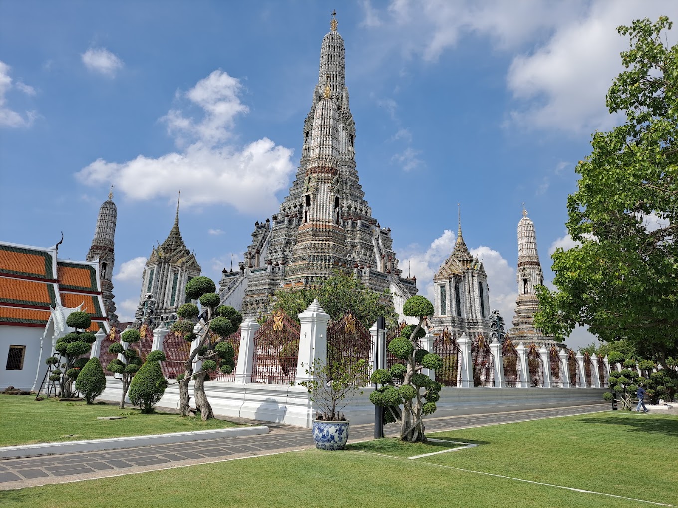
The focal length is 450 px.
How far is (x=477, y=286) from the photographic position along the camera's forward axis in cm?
4200

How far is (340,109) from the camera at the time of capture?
57.1 meters

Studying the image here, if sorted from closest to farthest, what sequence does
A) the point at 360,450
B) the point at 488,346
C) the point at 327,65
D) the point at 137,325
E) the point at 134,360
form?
the point at 360,450 → the point at 134,360 → the point at 488,346 → the point at 137,325 → the point at 327,65

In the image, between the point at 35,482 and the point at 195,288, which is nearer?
the point at 35,482

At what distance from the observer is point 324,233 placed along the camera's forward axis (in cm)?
3003

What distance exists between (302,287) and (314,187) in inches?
312

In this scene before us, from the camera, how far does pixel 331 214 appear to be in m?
30.8

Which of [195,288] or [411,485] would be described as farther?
[195,288]

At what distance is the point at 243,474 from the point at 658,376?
76.3ft

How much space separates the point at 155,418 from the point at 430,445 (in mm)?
6798

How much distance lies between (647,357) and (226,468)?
2647 cm

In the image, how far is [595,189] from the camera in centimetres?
1117

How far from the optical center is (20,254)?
23500 mm

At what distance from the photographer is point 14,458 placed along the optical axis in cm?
654

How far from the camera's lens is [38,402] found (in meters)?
14.9

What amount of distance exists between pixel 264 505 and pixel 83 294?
23.9 metres

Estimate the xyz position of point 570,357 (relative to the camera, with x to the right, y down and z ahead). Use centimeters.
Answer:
(1276, 574, 2488)

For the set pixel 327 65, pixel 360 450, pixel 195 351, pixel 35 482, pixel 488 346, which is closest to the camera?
pixel 35 482

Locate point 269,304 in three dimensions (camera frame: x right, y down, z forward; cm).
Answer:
(-489, 358, 3189)

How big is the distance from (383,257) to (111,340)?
2956 centimetres

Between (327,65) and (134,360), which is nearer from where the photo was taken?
(134,360)

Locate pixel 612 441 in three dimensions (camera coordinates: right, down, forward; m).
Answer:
(6.05, 4.14, 9.95)

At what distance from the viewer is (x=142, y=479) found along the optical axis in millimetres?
5371
